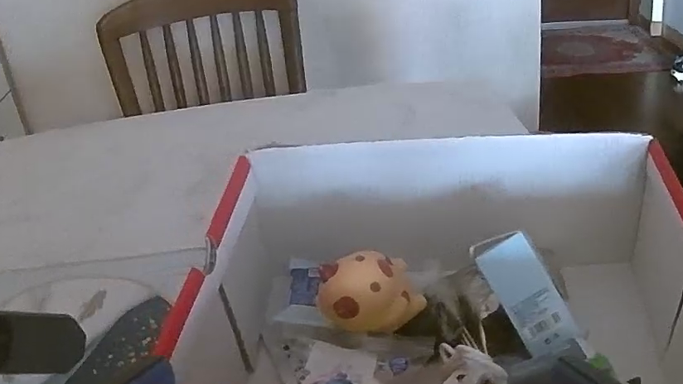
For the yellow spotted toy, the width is 5.3 cm.
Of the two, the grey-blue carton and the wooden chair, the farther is the wooden chair.
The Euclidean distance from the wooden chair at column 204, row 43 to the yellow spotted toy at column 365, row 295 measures 117.2 cm.
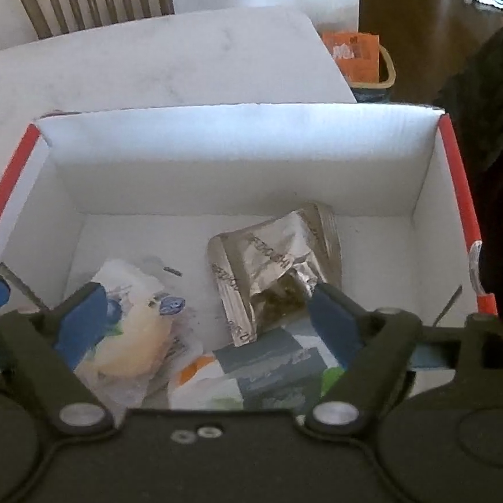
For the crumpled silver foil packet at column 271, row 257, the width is 8.6 cm.
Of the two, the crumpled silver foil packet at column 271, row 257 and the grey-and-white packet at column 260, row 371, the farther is the crumpled silver foil packet.
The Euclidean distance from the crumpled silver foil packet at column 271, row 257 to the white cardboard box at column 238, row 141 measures 7.8 cm.
